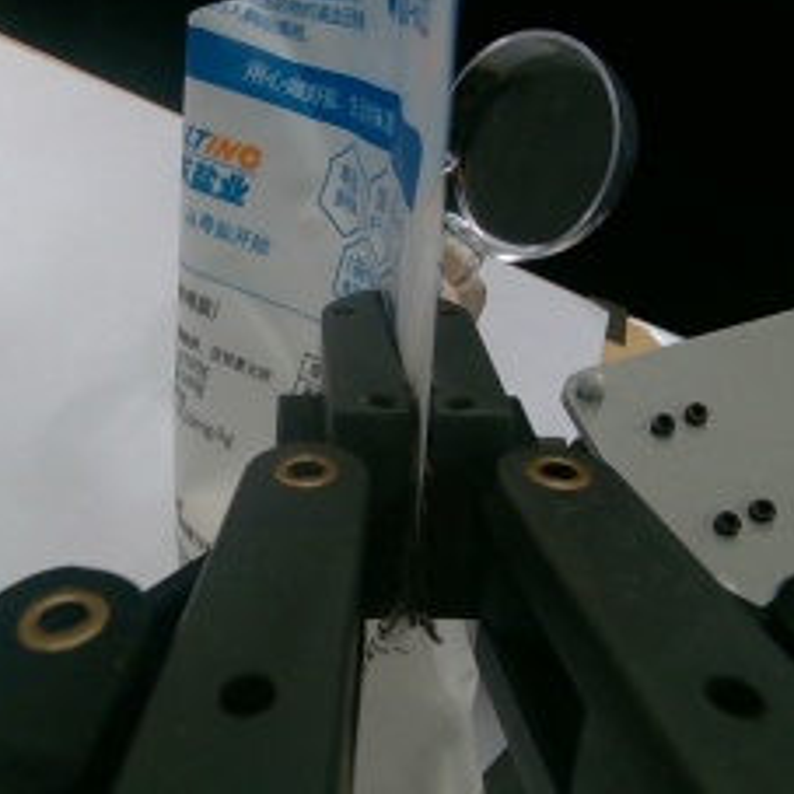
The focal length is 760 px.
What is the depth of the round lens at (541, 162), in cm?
25.9
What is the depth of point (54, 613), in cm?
6.2
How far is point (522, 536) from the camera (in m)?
0.07
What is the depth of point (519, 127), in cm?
28.5
